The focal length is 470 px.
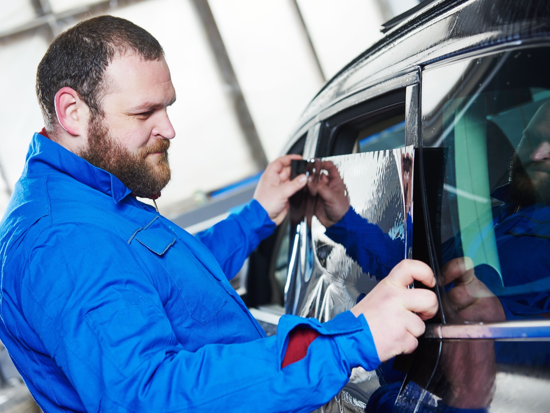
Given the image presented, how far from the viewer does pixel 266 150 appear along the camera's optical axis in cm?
668

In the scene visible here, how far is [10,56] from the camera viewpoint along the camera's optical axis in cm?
590

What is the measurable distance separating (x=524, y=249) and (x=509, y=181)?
0.18 meters

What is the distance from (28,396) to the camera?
4.92m

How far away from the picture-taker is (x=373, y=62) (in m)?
1.29

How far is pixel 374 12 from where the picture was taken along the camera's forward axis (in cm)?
657

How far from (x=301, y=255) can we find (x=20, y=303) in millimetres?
819

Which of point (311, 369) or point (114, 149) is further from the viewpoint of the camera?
point (114, 149)

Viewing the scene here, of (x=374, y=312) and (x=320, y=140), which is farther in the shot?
(x=320, y=140)

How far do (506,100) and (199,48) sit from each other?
5.64 m

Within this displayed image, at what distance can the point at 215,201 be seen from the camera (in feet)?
20.4

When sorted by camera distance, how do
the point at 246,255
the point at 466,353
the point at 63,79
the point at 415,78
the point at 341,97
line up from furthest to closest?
the point at 246,255 → the point at 341,97 → the point at 63,79 → the point at 415,78 → the point at 466,353

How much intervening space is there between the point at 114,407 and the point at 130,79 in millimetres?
759

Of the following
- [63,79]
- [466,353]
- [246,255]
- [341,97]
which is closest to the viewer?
[466,353]

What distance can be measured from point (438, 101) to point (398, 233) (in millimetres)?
288

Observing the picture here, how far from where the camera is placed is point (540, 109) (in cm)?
116

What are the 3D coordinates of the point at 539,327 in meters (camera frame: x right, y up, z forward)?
(0.40, -0.18, 0.71)

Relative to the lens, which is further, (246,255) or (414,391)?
(246,255)

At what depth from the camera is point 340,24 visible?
664 cm

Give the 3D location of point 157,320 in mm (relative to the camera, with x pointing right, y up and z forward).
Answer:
(-224, -218, 899)

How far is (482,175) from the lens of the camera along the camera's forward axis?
1075 millimetres

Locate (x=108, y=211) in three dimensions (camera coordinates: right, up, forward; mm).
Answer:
(-388, -12, 1104)

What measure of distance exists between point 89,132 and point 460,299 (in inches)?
38.1
